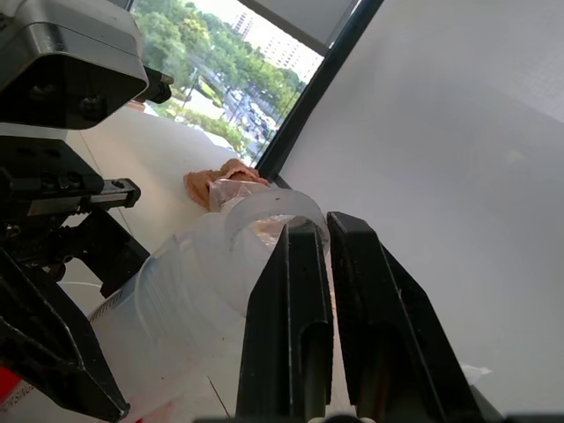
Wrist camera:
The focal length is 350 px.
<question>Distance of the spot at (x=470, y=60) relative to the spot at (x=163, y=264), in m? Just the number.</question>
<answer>0.700</answer>
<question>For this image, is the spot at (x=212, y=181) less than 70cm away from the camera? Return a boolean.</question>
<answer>true</answer>
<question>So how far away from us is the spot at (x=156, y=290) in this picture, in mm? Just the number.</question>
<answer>126</answer>
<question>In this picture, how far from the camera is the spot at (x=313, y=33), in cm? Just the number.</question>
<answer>84.9</answer>
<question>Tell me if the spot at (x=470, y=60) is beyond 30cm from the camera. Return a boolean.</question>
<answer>true</answer>
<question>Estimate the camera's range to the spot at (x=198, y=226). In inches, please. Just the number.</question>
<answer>5.0</answer>
